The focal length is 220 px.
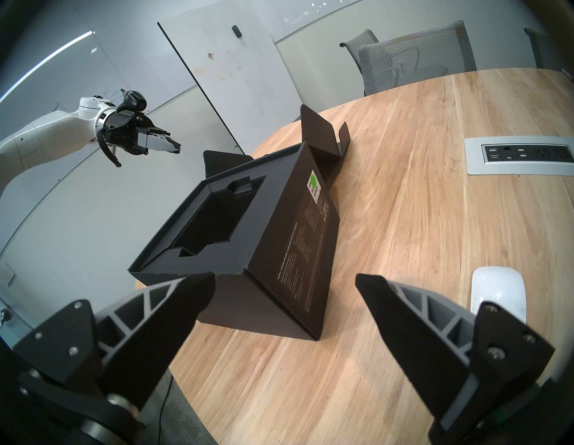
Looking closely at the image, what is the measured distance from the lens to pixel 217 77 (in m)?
1.825

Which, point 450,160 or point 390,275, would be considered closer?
point 390,275

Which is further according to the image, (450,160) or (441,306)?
(450,160)

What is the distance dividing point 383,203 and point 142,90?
6.944 feet

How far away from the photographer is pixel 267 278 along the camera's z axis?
0.181 m

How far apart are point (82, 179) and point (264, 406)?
1.929 metres

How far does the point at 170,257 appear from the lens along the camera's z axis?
0.262 meters

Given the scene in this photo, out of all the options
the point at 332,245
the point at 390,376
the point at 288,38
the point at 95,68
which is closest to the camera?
the point at 390,376

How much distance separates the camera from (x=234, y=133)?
6.555 ft

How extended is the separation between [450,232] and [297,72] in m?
2.891

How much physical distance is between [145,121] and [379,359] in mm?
527

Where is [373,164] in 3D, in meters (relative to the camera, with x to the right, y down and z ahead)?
(0.193, -0.112, 0.458)

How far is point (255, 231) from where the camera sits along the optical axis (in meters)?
0.207

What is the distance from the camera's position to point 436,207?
0.302 metres

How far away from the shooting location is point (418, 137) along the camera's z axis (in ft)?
1.480

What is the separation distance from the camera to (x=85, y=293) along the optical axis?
1416 millimetres

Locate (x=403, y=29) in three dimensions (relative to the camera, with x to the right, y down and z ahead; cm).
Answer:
(113.9, -178.6, 170.8)

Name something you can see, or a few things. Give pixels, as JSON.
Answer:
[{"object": "mouse", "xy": [498, 290]}]
